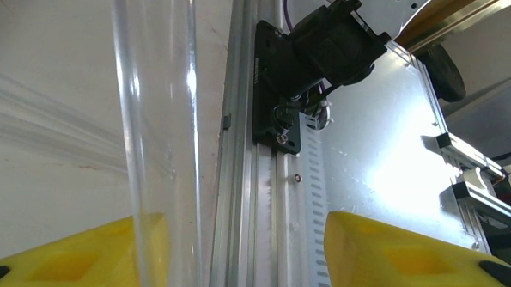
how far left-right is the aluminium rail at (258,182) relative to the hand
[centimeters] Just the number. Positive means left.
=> -2
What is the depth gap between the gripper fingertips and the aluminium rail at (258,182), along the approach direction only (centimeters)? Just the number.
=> 22
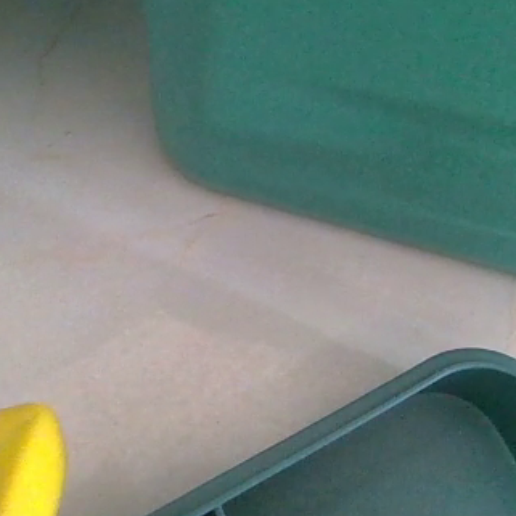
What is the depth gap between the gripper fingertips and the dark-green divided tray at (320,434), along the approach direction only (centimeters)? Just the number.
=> 3
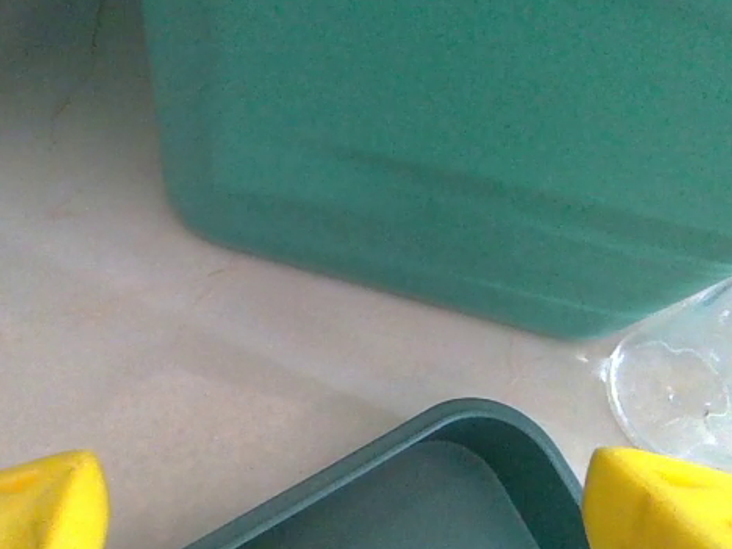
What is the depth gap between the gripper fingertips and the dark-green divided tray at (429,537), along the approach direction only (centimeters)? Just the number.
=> 4
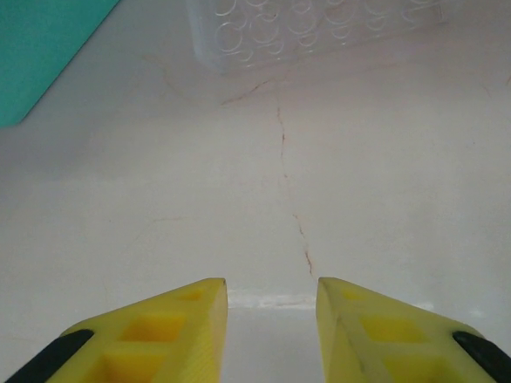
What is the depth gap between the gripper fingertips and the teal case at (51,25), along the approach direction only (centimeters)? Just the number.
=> 15
